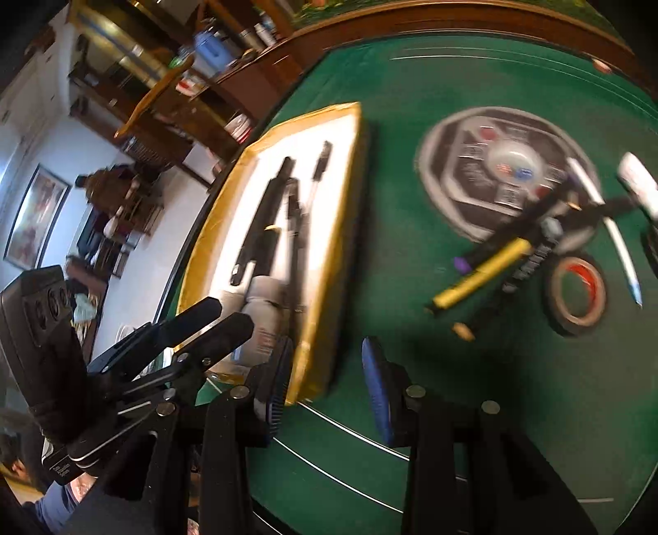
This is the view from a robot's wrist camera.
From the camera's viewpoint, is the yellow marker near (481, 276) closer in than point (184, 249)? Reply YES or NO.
YES

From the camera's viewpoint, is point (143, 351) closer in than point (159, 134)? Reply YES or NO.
YES

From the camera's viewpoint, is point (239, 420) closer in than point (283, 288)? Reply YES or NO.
YES

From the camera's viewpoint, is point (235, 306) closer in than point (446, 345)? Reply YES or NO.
NO

